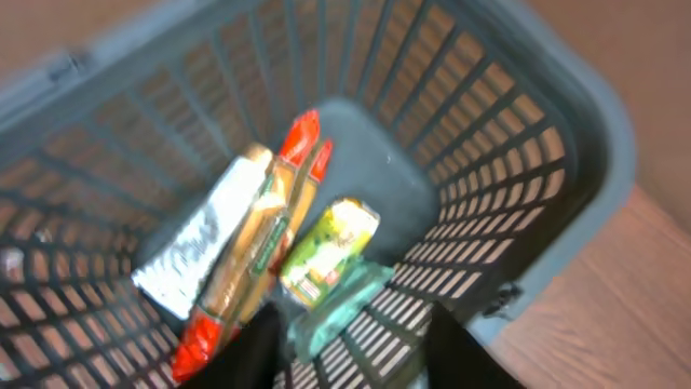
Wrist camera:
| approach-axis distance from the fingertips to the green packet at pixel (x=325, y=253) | 26.5cm. |
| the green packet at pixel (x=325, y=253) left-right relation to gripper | Left. |
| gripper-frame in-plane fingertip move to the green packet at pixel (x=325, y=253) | Left 2.5cm, down 16.7cm. |
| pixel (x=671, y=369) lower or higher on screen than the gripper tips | Lower. |
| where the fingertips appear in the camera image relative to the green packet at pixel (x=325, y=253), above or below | Below. |
